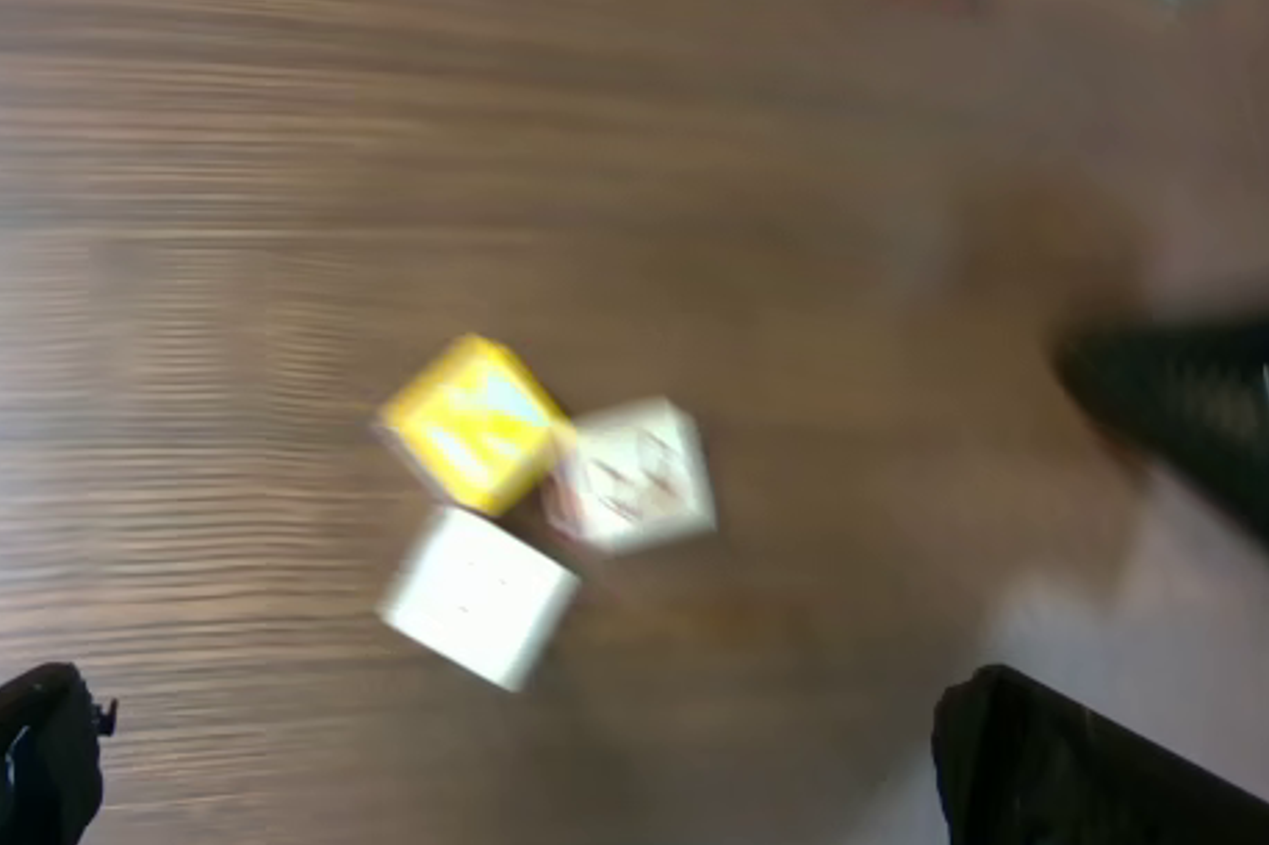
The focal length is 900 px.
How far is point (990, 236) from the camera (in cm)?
28.0
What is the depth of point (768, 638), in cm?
24.7
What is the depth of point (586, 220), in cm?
24.8
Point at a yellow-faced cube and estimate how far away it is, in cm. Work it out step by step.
Position in the image: (472, 422)
Edges: (426, 475), (533, 378)
Size in the image = sqrt((533 - 426)**2 + (475 - 378)**2) = 144 px
Physical size ~ 3.3 cm
Distance = focal length * physical size / size in the image = 900 * 3.3 / 144 = 20.6 cm
